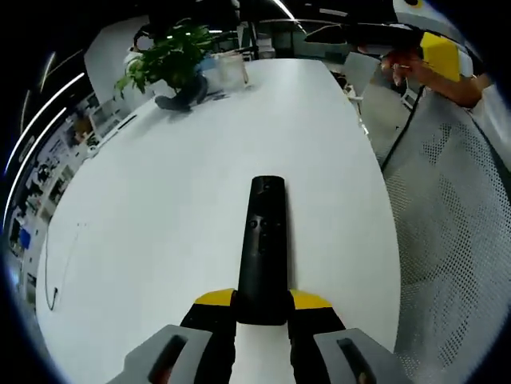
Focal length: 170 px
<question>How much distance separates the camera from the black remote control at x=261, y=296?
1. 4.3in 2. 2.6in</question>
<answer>1</answer>
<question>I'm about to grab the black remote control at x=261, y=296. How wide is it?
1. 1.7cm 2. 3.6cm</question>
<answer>2</answer>
